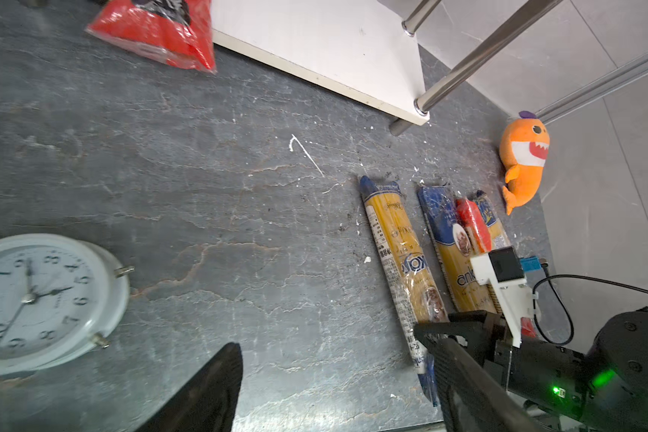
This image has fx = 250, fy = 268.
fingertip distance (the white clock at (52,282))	210 mm
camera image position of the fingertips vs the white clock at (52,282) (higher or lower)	lower
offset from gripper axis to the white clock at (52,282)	194 mm left / 27 mm down
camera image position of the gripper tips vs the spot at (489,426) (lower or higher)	higher
